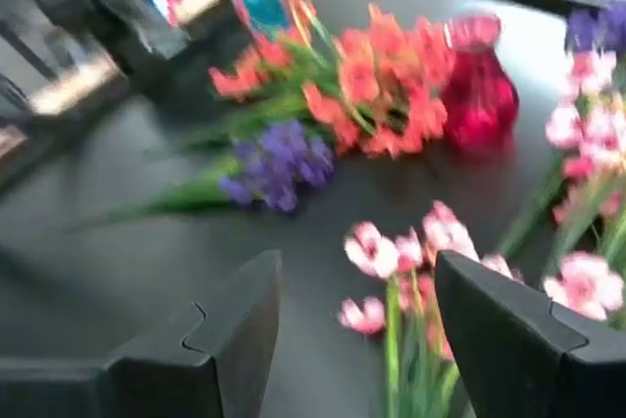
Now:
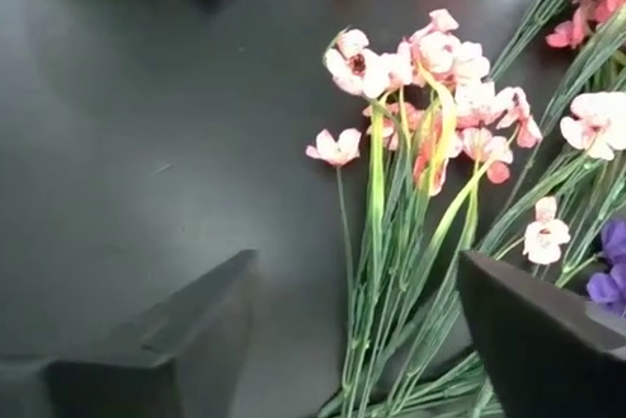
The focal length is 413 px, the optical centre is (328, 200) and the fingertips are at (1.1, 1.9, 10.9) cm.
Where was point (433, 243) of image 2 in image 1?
[442, 412]
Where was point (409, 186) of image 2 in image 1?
[423, 350]
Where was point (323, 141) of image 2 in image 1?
[350, 311]
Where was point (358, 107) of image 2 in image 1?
[379, 286]
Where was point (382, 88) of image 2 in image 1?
[392, 267]
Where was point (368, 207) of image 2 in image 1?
[388, 369]
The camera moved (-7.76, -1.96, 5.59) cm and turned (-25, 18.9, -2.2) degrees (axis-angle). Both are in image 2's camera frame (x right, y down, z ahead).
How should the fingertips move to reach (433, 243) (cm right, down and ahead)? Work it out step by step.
In image 1: (442, 412)
Lens distortion: small
Without the rotation = (442, 412) rotated by (25, -18.9, 2.2) degrees = (293, 213)
Shift in x = 293 - 433 = -140 px
Pixels from centre = 293 - 328 = -35 px
Depth = (focal length * move right - pixels from centre * move ahead) / shift = (413 * (-7.76) - (-35) * 5.59) / (-140) = (-3204.88 - (-195.65)) / (-140) = -3009.23 / (-140) = 21.5 cm
Right of the camera = (x - centre x) * depth / focal length = (433 - 328) * 21.5 / 413 = 5.5 cm
Down from the camera = (y - centre y) * depth / focal length = (243 - 200) * 21.5 / 413 = 2.2 cm
Offset = (right, down, depth) - fingertips = (5.5, 2.2, 21.5) - (1.1, 1.9, 10.9) = (4.4, 0.3, 10.6) cm
If I closed now, would that point be between the fingertips? no
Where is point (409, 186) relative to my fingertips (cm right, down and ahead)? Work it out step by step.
In image 1: (423, 350)
Lens distortion: small
Without the rotation = (423, 350) rotated by (25, -18.9, 2.2) degrees = (279, 162)
Shift in x = 279 - 409 = -130 px
Pixels from centre = 279 - 328 = -49 px
Depth = (focal length * move right - pixels from centre * move ahead) / shift = (413 * (-7.76) - (-49) * 5.59) / (-130) = (-3204.88 - (-273.91)) / (-130) = -2930.97 / (-130) = 22.5 cm
Right of the camera = (x - centre x) * depth / focal length = (409 - 328) * 22.5 / 413 = 4.4 cm
Down from the camera = (y - centre y) * depth / focal length = (186 - 200) * 22.5 / 413 = -0.8 cm
Offset = (right, down, depth) - fingertips = (4.4, -0.8, 22.5) - (1.1, 1.9, 10.9) = (3.3, -2.7, 11.6) cm
If I closed now, would that point be between the fingertips? no
